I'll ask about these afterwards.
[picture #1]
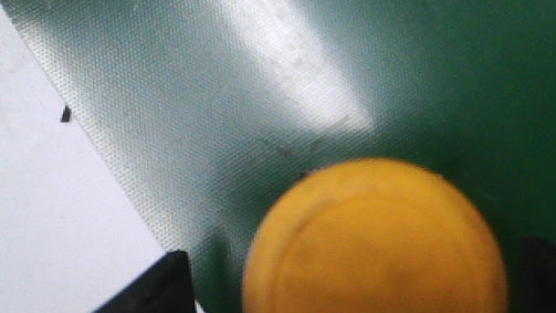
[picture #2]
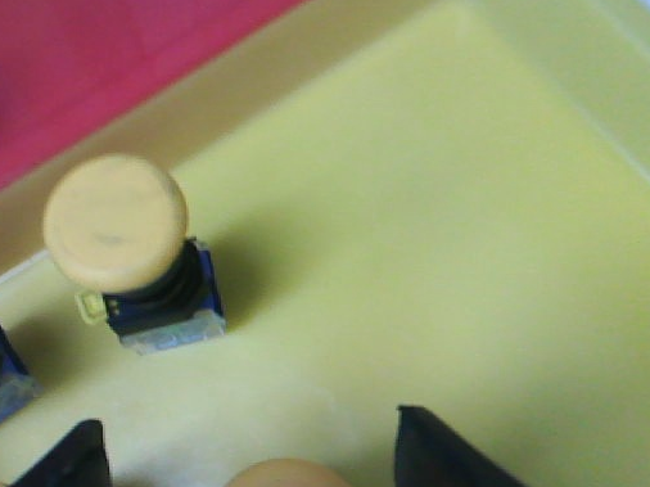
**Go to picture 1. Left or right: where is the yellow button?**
right

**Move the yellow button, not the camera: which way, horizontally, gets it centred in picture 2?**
right

